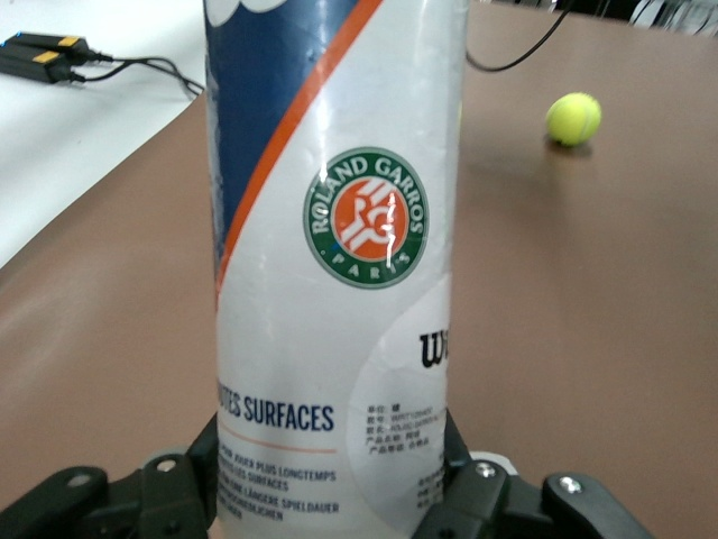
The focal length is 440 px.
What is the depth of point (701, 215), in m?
0.533
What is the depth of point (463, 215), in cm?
49.8
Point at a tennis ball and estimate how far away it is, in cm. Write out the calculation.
Pixel: (574, 115)
Edges: (556, 101), (591, 136)
Size in the image = sqrt((591 - 556)^2 + (136 - 101)^2) = 49 px
Actual size: about 6.8 cm
Depth = focal length * actual size / size in the image = 440 * 6.8 / 49 = 61.1 cm
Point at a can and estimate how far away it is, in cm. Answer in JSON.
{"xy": [334, 96], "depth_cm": 9.1}
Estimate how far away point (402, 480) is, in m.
0.105
